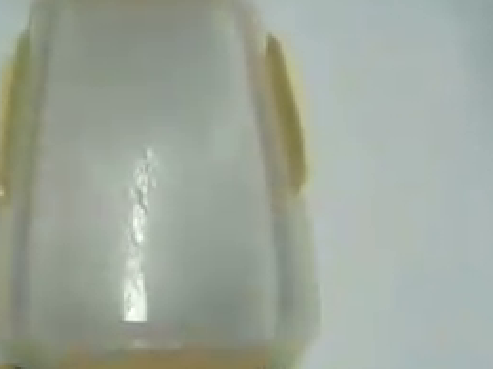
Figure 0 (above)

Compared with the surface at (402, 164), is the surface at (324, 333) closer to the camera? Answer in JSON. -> {"result": true}
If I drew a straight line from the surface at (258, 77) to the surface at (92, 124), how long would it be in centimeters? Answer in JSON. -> {"result_cm": 7.4}
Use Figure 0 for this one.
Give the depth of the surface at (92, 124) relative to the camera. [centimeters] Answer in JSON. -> {"result_cm": 14.1}
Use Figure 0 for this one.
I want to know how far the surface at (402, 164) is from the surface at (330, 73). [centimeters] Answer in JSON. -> {"result_cm": 5.5}
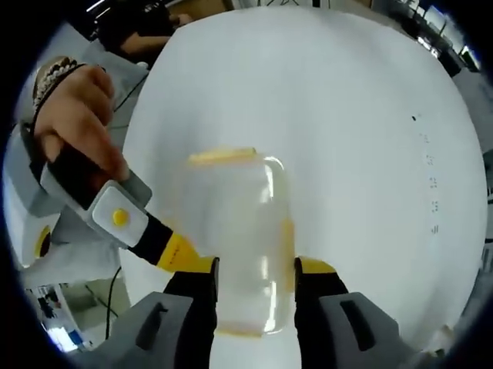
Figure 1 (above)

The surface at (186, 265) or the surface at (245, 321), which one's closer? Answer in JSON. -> {"result": "surface at (186, 265)"}
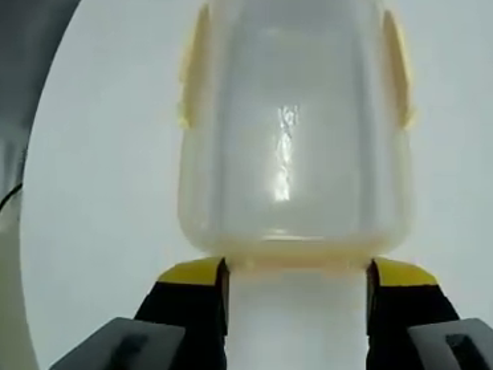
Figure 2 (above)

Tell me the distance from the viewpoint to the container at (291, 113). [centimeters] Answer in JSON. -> {"result_cm": 18.0}
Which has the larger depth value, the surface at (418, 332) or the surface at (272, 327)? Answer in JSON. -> {"result": "surface at (272, 327)"}
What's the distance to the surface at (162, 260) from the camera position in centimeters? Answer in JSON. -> {"result_cm": 19.5}
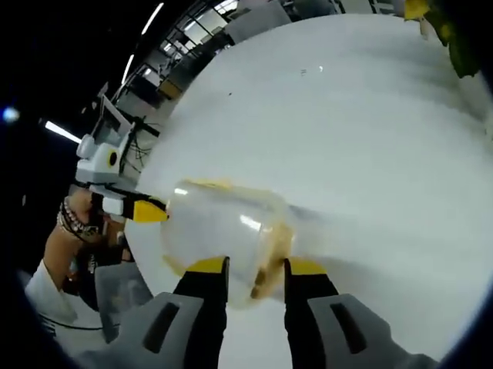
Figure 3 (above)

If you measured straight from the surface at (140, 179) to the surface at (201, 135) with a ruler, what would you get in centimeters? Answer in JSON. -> {"result_cm": 45.3}
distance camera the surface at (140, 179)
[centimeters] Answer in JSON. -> {"result_cm": 61.7}
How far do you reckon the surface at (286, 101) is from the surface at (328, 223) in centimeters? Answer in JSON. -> {"result_cm": 22.2}
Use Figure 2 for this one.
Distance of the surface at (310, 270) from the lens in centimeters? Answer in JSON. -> {"result_cm": 18.2}
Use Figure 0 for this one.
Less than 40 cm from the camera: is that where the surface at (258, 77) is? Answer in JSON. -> {"result": true}
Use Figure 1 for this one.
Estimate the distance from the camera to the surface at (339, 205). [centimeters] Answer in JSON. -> {"result_cm": 18.3}
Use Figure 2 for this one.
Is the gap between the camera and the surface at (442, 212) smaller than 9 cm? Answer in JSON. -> {"result": false}
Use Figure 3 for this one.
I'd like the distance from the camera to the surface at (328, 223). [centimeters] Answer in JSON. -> {"result_cm": 16.0}
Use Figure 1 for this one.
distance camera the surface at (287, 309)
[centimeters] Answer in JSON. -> {"result_cm": 17.2}
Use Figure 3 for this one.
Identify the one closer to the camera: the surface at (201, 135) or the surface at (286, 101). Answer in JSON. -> {"result": "surface at (286, 101)"}
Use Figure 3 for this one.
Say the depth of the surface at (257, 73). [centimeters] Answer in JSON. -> {"result_cm": 36.9}
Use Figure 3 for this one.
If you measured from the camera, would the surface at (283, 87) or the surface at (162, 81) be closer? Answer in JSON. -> {"result": "surface at (283, 87)"}
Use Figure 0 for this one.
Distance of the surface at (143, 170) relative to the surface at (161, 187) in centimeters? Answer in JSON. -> {"result_cm": 0.9}
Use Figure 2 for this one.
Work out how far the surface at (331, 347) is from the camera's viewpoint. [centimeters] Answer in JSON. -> {"result_cm": 17.3}
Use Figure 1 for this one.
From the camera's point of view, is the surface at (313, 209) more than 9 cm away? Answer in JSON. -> {"result": true}
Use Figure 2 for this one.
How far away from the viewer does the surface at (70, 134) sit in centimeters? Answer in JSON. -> {"result_cm": 22.1}
